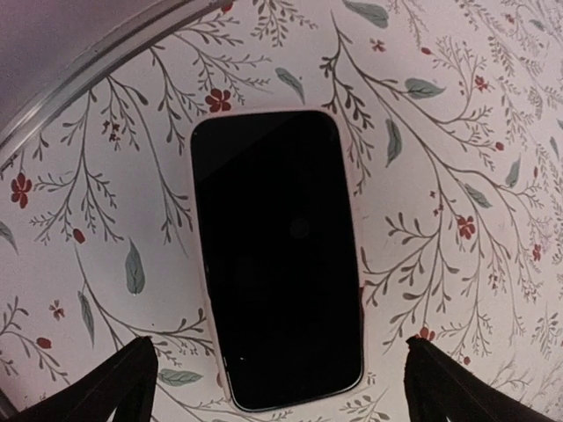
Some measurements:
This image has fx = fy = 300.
How broad is the black phone, in mm? Number only.

70

Give me the direct distance from the black phone seen at (276, 254) to the metal frame rail seen at (79, 83). Give it in mm. Number only.

142

